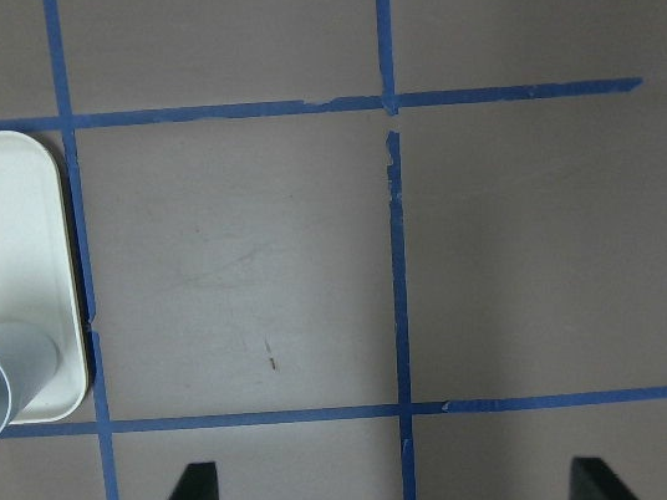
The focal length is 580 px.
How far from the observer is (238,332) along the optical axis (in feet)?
1.48

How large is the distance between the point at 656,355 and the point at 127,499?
440mm

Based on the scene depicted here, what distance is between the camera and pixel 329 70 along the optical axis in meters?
0.43

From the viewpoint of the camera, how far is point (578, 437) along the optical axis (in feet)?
1.50

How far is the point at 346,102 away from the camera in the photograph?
42.8 centimetres

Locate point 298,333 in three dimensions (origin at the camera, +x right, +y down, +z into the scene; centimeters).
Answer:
(-2.8, 6.6, 45.0)

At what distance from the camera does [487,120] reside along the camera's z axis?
1.404 ft

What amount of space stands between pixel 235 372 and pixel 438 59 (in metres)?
0.28

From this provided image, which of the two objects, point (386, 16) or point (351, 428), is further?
point (351, 428)

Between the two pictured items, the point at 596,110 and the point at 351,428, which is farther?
the point at 351,428

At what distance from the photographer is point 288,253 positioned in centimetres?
44.2

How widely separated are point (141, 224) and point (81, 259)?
5.4 centimetres

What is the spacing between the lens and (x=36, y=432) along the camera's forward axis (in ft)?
1.52

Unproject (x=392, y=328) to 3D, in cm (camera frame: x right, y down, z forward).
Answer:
(4.6, 6.2, 44.8)

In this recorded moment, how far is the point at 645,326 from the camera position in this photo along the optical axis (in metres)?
0.45

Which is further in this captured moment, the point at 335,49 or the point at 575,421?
the point at 575,421

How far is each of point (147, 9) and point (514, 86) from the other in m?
0.27

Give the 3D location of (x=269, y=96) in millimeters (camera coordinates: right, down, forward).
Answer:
(-47, -113, 429)

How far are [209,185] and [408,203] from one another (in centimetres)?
15.0

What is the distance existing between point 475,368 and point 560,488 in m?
0.12

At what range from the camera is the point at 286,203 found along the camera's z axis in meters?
0.44
